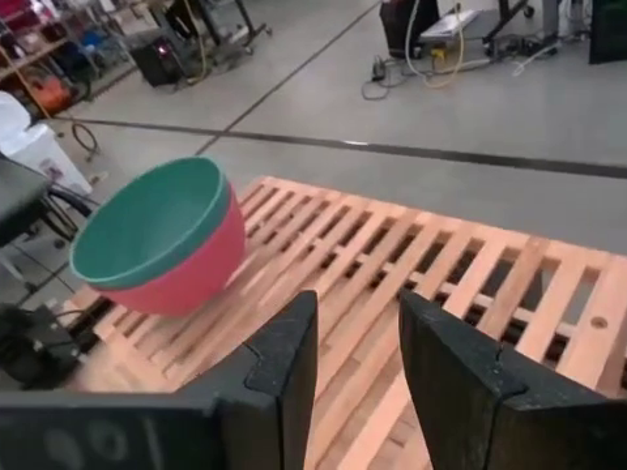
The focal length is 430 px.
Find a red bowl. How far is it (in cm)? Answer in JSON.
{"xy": [176, 293], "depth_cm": 33.6}
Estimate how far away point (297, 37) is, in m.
4.15
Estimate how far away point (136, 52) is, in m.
4.40
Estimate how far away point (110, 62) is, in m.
5.08
